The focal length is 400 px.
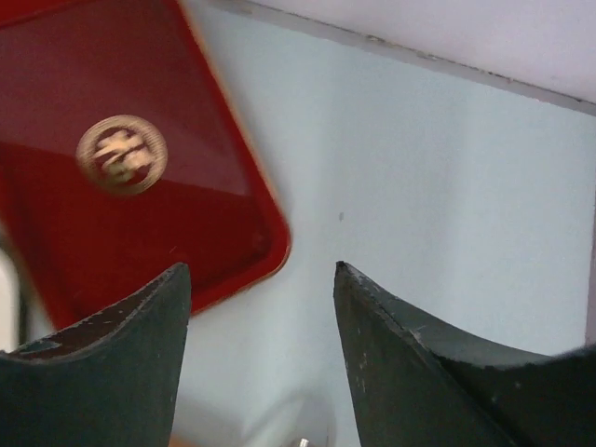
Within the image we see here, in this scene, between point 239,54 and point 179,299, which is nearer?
point 179,299

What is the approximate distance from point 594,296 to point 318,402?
0.950 ft

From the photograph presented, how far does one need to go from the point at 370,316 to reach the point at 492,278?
30.3cm

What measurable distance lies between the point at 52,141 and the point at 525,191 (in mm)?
389

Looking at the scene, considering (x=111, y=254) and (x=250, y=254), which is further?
(x=250, y=254)

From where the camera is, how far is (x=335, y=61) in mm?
323

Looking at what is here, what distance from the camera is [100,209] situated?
0.259m

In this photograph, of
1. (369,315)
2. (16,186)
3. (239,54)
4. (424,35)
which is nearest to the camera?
(369,315)

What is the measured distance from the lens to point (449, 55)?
0.345 m

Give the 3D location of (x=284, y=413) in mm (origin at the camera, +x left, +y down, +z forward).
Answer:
(11, 141, 295)

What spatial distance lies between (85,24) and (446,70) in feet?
0.945

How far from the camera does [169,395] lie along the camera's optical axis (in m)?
0.106

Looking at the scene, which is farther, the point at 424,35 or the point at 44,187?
the point at 424,35

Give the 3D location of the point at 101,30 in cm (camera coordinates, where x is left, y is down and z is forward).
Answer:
(13.5, -13.3, 26.3)

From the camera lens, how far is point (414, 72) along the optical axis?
0.346 m

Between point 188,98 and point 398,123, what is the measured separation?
0.560 ft

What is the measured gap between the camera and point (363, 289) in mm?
110

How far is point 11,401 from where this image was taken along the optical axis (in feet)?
0.137

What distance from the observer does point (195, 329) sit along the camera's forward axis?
10.94 inches

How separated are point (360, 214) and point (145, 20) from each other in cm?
21.3

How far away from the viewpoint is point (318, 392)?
12.01 inches

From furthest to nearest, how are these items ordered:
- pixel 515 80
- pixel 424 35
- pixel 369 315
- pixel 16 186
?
pixel 515 80 > pixel 424 35 > pixel 16 186 > pixel 369 315

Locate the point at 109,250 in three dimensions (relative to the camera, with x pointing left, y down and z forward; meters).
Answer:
(0.128, 0.019, 0.260)
